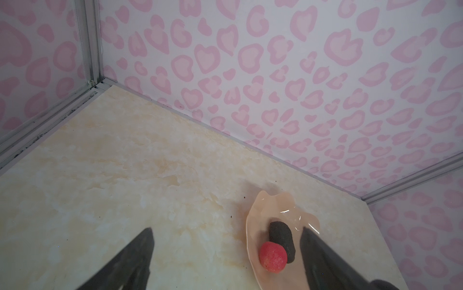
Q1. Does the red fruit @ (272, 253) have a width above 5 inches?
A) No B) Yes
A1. A) No

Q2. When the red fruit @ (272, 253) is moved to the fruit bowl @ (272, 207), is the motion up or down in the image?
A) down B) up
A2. B) up

